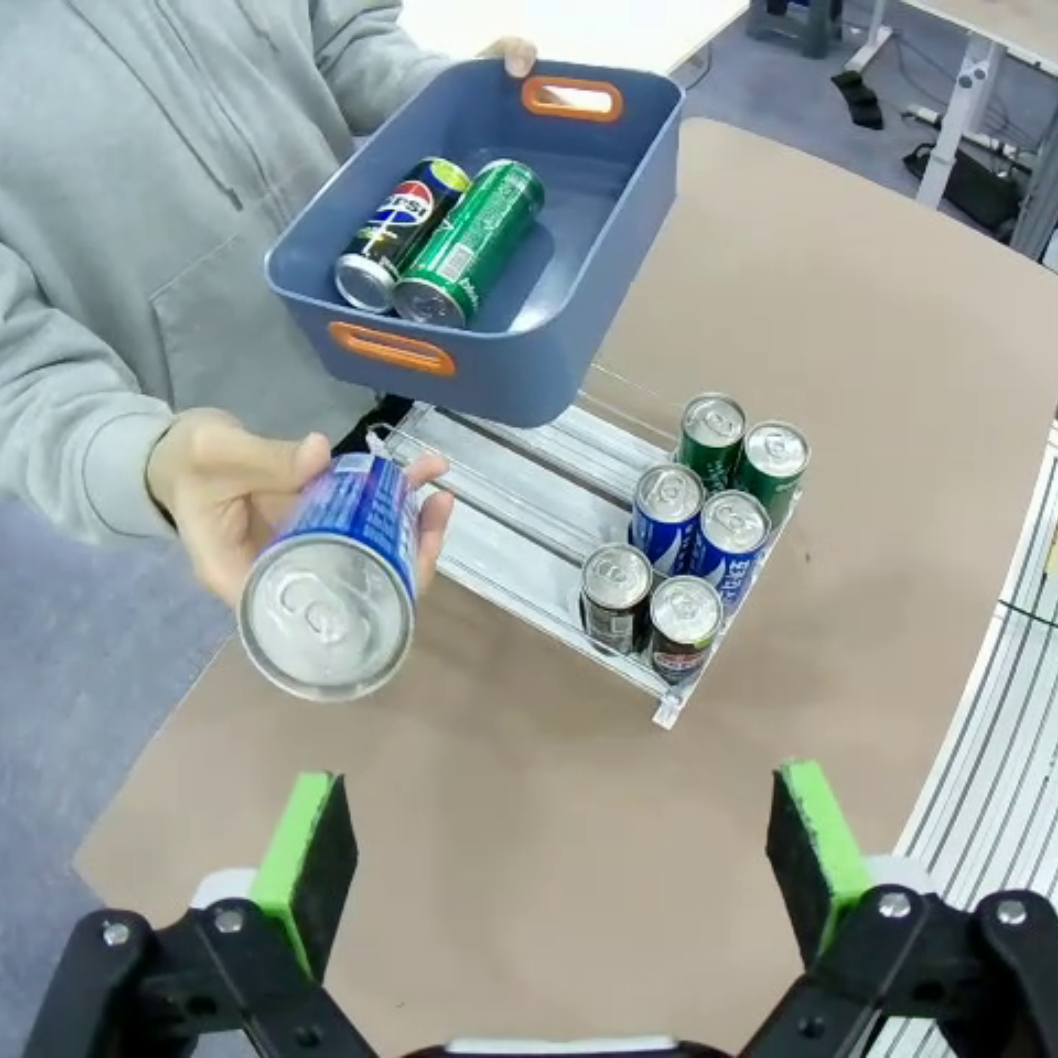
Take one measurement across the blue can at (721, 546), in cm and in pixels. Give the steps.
Physical span: about 4.6 cm
Opposite edges: (696, 536), (755, 560)
Apparent span = sqrt((755 - 696)^2 + (560 - 536)^2) = 64 px
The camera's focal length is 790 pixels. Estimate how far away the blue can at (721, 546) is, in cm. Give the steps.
Depth = focal length * physical span / apparent span = 790 * 4.6 / 64 = 56.8 cm
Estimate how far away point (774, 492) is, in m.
0.604
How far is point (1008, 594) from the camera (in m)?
0.825
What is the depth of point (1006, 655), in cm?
79.3
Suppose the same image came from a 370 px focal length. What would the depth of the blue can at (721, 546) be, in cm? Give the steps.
Depth = focal length * physical span / apparent span = 370 * 4.6 / 64 = 26.6 cm
